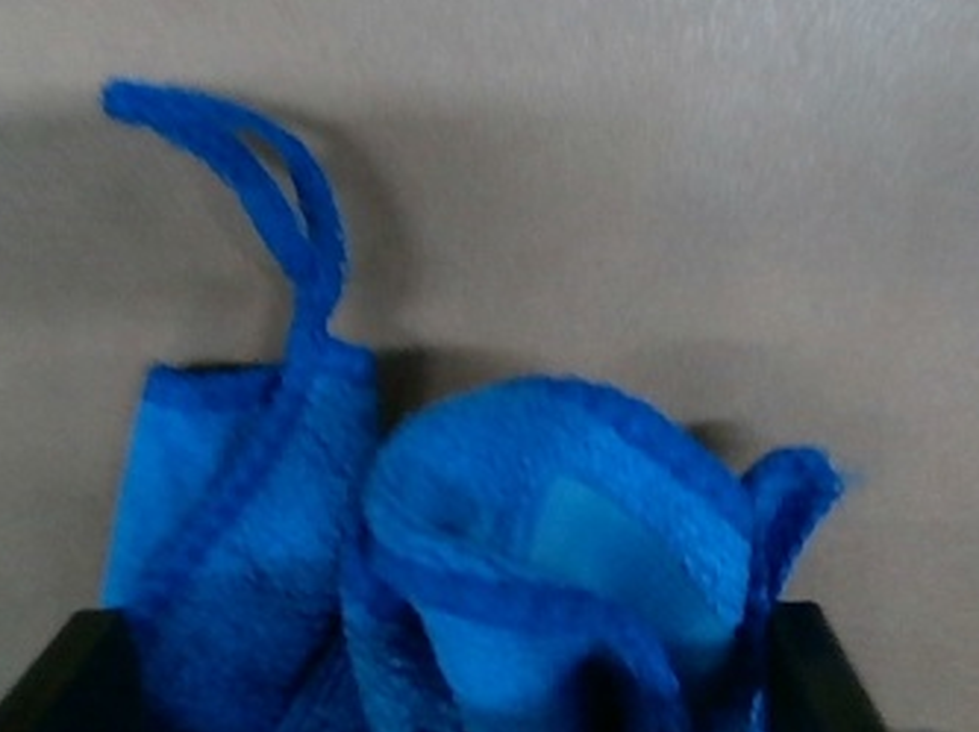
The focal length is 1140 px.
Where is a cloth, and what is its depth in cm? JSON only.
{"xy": [454, 654], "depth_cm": 12.6}
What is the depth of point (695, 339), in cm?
16.4
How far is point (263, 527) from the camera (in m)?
0.146
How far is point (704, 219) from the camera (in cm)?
16.2
